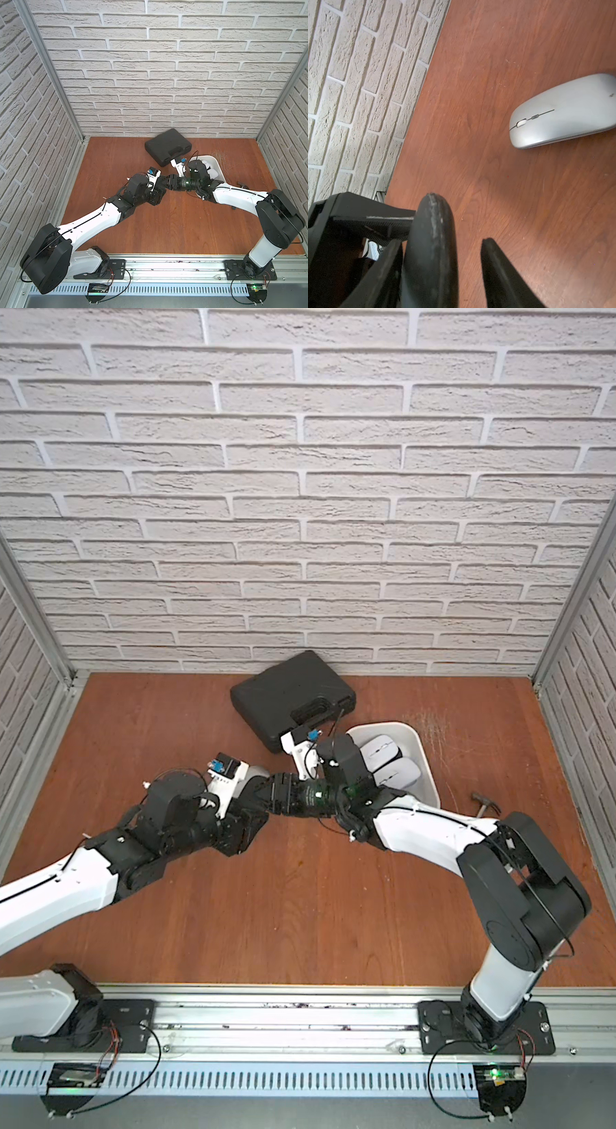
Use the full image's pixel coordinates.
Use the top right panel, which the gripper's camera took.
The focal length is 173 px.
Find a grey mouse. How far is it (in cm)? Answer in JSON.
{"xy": [570, 112], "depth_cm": 18.9}
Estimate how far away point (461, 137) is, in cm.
35.5
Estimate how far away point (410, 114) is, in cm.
67.7
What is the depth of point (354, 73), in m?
0.54
